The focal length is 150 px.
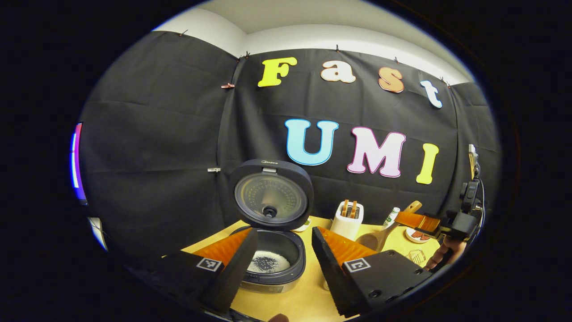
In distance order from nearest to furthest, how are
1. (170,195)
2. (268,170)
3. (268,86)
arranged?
1. (268,170)
2. (170,195)
3. (268,86)

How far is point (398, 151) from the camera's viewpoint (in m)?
0.661

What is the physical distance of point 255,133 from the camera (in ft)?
3.078

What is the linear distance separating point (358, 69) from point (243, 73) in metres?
0.897

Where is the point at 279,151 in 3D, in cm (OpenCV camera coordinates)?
(-4.6, -8.6, 91.9)

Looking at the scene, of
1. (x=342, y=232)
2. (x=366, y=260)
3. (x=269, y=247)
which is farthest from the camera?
(x=342, y=232)

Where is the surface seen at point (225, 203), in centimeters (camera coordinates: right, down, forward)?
(-49.5, 37.2, 103.8)

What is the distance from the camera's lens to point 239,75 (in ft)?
3.089

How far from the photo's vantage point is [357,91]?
0.714 metres

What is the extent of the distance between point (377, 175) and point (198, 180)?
1164mm

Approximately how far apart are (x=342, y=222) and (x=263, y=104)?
937mm

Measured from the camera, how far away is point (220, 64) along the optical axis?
0.786 metres

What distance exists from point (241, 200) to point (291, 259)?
0.883 ft

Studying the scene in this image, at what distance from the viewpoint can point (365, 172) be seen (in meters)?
0.759

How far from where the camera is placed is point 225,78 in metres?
0.888

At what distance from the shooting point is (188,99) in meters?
0.664

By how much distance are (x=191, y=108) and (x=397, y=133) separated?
4.259 feet

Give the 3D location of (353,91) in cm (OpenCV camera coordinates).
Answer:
(42.7, -51.8, 72.3)

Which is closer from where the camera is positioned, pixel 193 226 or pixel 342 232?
pixel 342 232

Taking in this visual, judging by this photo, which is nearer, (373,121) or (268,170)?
(268,170)

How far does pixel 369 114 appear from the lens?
0.712 metres

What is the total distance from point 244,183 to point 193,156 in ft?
2.204

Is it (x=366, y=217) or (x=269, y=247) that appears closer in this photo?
(x=269, y=247)
